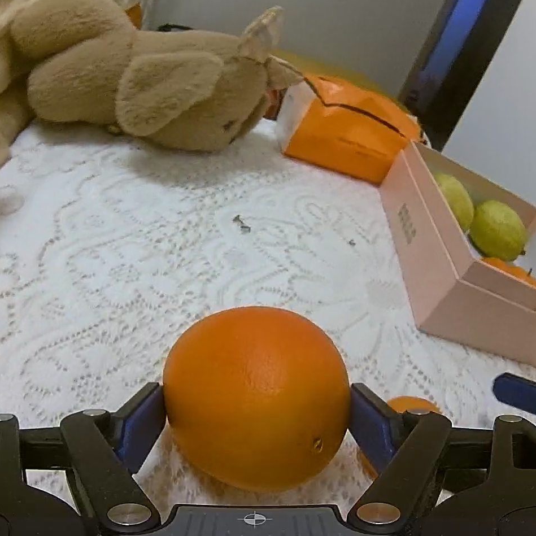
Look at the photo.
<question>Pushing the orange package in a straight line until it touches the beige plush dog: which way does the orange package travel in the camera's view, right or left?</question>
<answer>left</answer>
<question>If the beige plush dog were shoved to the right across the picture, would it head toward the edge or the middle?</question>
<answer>the middle</answer>
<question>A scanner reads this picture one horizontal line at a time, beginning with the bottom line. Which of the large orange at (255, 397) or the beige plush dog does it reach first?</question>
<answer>the large orange</answer>
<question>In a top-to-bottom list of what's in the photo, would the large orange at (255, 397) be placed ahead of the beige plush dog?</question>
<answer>no</answer>
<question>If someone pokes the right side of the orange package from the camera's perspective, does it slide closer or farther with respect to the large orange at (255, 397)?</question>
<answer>closer</answer>
